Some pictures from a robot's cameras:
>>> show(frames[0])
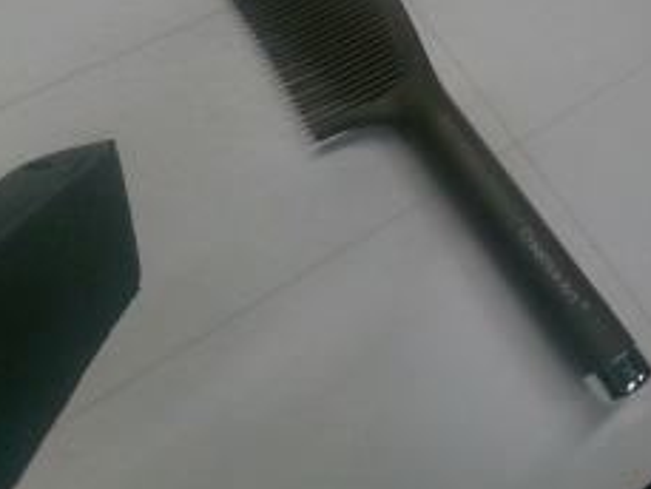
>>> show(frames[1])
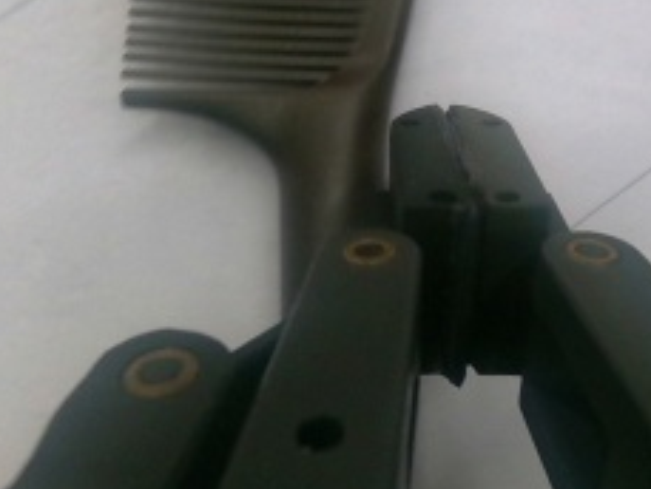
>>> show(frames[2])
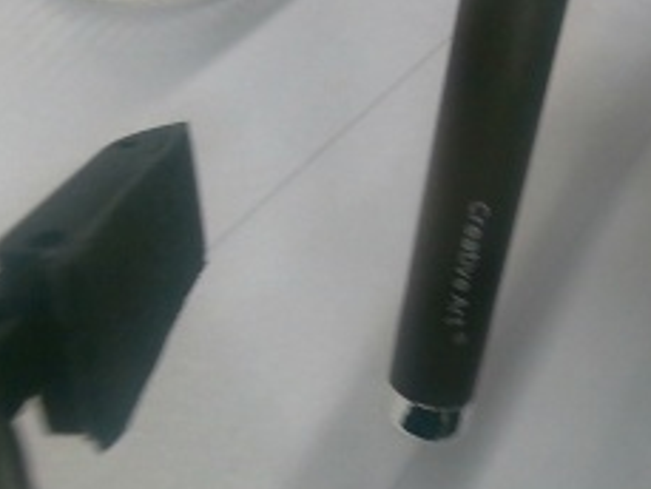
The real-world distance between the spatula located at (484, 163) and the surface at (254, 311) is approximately 11.6 cm.
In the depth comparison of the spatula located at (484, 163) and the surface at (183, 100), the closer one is the spatula located at (484, 163).
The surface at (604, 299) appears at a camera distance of 20.2 cm.
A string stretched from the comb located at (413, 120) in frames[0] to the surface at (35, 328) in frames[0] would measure 14.4 cm.
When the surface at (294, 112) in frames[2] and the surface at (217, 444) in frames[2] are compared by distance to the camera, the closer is the surface at (217, 444) in frames[2].
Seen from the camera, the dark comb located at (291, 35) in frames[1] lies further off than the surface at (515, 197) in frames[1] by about 2.9 cm.
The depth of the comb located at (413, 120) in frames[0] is 19.3 cm.
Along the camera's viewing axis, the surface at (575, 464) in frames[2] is 17.8 cm out.
